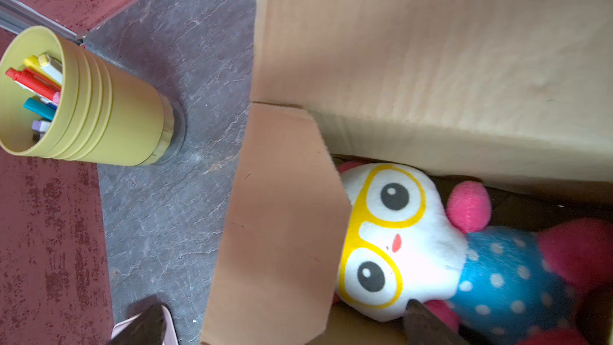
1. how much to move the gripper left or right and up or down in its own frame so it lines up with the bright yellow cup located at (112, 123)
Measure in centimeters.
Left 17.6 centimeters; up 2.2 centimeters.
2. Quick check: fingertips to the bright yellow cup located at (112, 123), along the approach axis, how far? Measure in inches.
7.5 inches.
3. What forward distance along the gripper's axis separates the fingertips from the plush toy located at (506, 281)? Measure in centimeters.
5.1 centimeters.
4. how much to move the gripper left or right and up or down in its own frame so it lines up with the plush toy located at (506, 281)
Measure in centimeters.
Right 15.0 centimeters; down 4.2 centimeters.
